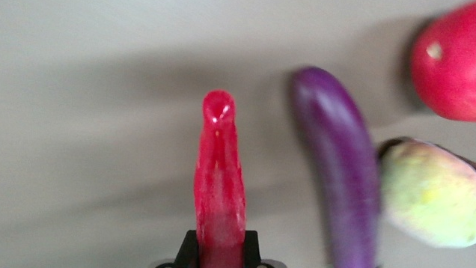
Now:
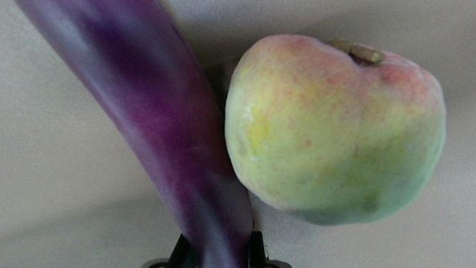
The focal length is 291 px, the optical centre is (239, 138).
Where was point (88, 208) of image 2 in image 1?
[271, 217]
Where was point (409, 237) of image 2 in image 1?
[438, 266]
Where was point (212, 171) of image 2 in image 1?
[375, 206]
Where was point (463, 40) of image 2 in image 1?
out of view
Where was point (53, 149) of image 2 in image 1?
[271, 177]
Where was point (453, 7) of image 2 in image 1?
out of view
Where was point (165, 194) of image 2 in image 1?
[343, 215]
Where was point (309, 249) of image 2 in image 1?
[382, 265]
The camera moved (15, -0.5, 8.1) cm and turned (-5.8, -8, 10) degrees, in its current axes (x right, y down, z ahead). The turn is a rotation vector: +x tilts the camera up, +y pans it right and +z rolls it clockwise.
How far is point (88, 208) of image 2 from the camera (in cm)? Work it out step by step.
Same point in image 1: (271, 217)
Lens distortion: small
Without the rotation = (271, 217) rotated by (5.8, 8, -10) degrees = (323, 178)
Shift in x = 323 − 88 = 235 px
Pixels from centre = 323 − 239 = 84 px
Depth = (focal length × move right − pixels from centre × move ahead) ÷ shift = (291 × 15 − 84 × 8.1) ÷ 235 = (4365 − 680.4) ÷ 235 = 3684.6 ÷ 235 = 15.7 cm
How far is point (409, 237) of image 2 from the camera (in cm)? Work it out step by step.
Same point in image 1: (438, 266)
Lens distortion: small
Without the rotation = (438, 266) rotated by (5.8, 8, -10) degrees = (515, 203)
Shift in x = 515 − 409 = 106 px
Pixels from centre = 515 − 239 = 276 px
Depth = (focal length × move right − pixels from centre × move ahead) ÷ shift = (291 × 15 − 276 × 8.1) ÷ 106 = (4365 − 2235.6) ÷ 106 = 2129.4 ÷ 106 = 20.1 cm
